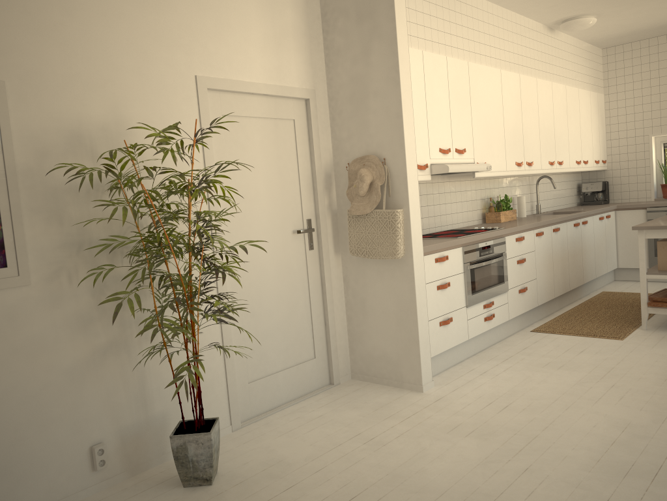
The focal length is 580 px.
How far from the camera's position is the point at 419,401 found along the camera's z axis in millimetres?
3589

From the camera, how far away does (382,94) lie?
3683 millimetres

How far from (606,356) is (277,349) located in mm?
2380

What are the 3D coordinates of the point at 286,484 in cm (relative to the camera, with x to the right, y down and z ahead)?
(-22, 110, 268)

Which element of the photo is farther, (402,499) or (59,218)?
(59,218)

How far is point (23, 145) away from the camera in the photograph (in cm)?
252

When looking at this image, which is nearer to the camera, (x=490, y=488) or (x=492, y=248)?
(x=490, y=488)

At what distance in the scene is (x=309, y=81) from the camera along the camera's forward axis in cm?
386

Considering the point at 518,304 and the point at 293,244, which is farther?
the point at 518,304

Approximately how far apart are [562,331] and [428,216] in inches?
58.6

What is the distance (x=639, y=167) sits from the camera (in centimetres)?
724

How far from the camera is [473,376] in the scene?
3.97 m

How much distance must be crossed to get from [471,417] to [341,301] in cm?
124

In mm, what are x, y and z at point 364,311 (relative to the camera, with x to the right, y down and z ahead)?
(214, 451, 3996)

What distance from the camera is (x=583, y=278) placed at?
241 inches

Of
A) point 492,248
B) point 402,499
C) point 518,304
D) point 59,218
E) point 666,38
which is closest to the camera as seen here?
point 402,499

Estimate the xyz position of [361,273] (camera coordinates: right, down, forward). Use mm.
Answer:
(195, 184, 3971)

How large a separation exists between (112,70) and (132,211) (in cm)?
86

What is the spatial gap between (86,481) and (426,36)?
3.64 metres

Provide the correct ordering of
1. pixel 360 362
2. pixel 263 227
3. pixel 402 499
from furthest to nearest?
pixel 360 362 → pixel 263 227 → pixel 402 499

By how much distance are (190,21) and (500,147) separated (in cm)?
308

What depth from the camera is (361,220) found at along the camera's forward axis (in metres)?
3.82

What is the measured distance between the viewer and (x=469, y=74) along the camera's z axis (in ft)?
15.7
